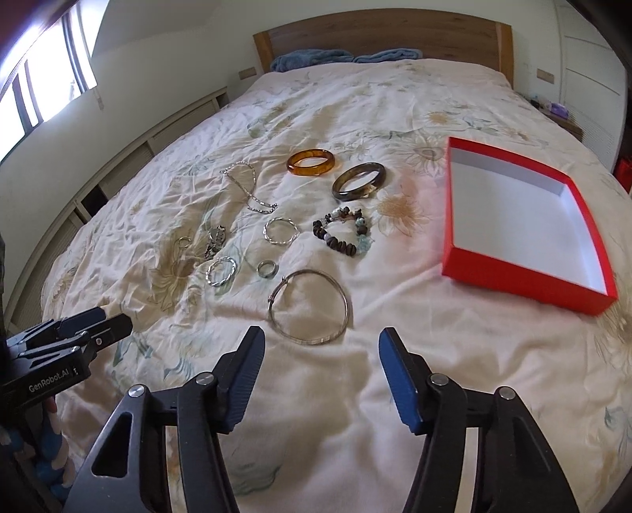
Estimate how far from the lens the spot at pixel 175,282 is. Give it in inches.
Around 10.1in
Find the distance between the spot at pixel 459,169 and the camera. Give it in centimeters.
Around 27.2cm
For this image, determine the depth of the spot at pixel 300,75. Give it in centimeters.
Around 105.9cm
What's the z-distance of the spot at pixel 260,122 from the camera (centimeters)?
Around 56.5cm
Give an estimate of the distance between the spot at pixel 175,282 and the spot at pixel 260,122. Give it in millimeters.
Around 520mm
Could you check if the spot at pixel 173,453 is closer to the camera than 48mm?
No
